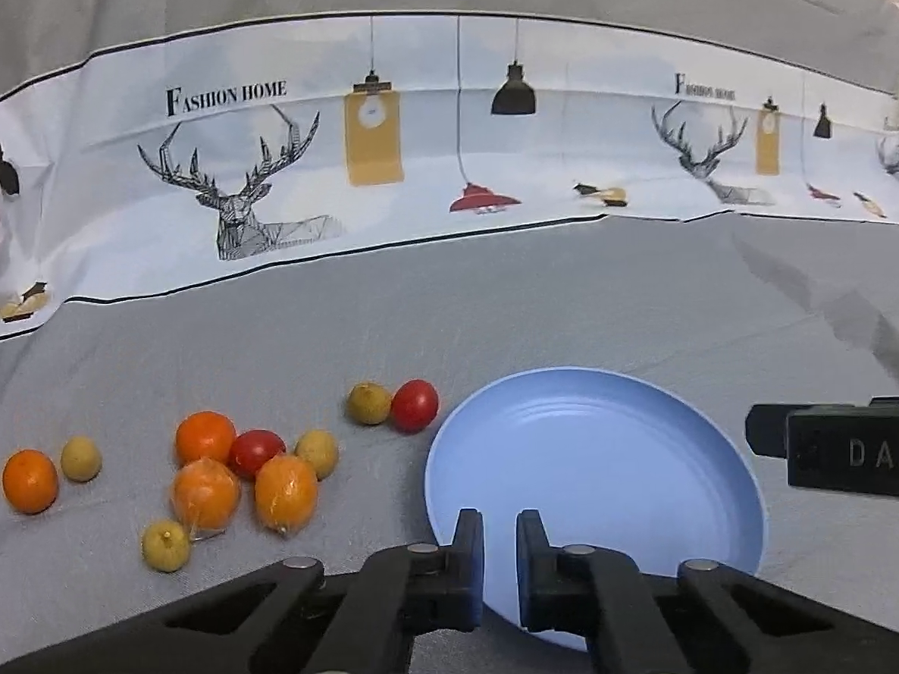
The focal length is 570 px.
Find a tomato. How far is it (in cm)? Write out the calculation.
Pixel: (413, 404)
Opposite edges: (414, 380), (414, 432)
Span in the image = 432 - 380 = 52 px
Actual span: about 3.3 cm
Distance from the camera = focal length * actual span / span in the image = 570 * 3.3 / 52 = 36.2 cm
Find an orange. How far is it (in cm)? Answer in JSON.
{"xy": [30, 480], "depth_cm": 24.4}
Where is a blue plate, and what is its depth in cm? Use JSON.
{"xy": [620, 466], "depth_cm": 35.5}
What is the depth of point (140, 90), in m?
0.414
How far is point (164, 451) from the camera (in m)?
0.312
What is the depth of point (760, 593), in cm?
8.2
